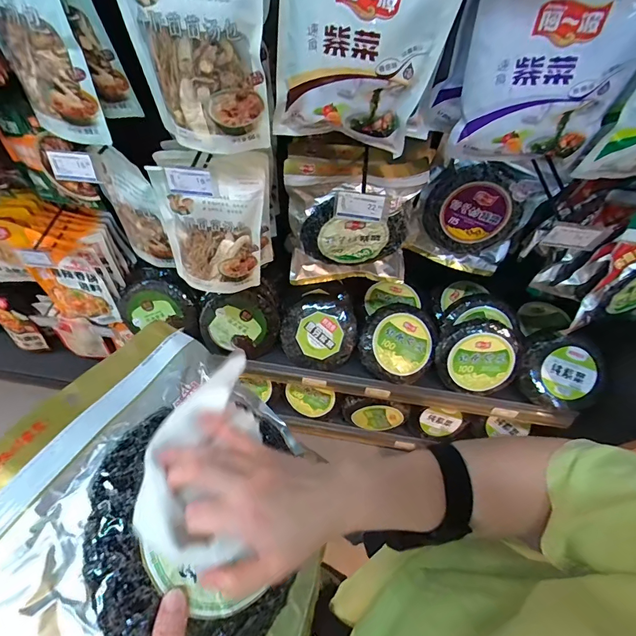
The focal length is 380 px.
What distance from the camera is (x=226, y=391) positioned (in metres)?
0.332

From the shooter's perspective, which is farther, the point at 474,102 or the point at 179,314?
the point at 179,314

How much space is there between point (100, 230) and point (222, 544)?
2.923 ft

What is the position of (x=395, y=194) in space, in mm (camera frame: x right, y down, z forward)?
(145, -233, 726)

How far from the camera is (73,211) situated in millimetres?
954

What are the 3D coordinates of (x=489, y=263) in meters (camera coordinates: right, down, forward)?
(0.445, -0.142, 0.997)

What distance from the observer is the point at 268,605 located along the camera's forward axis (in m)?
0.324

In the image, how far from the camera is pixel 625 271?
0.713 metres

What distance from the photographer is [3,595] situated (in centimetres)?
23.5

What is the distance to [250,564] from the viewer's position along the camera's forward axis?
0.278m

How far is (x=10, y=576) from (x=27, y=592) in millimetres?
15

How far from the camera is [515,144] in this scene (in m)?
0.537

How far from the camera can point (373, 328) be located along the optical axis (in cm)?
102.2

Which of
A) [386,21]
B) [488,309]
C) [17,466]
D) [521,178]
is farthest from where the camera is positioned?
[488,309]

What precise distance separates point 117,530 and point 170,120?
53.8 centimetres

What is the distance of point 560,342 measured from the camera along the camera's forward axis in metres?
1.025

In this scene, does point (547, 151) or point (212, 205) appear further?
point (212, 205)

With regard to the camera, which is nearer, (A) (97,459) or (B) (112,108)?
(A) (97,459)

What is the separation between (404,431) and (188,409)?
1149mm

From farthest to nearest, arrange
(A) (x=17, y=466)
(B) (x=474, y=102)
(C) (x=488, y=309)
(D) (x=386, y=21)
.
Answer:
(C) (x=488, y=309)
(B) (x=474, y=102)
(D) (x=386, y=21)
(A) (x=17, y=466)

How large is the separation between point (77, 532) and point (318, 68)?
0.539 m

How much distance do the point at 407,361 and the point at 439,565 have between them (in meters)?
0.678

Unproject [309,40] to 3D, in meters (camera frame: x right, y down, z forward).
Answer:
(-0.010, -0.338, 0.468)
